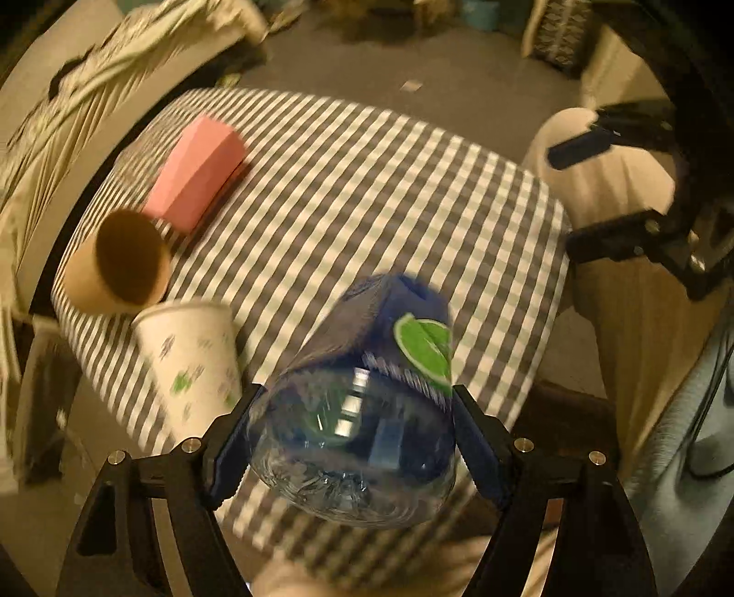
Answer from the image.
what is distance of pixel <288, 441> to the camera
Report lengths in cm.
Around 7.1 cm.
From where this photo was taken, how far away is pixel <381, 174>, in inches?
The camera is 8.4 in from pixel <381, 174>.
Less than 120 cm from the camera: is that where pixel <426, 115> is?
Yes.
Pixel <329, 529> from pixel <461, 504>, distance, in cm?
It comes to 9.5 cm.
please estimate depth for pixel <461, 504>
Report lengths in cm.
The camera is 15.4 cm from pixel <461, 504>.
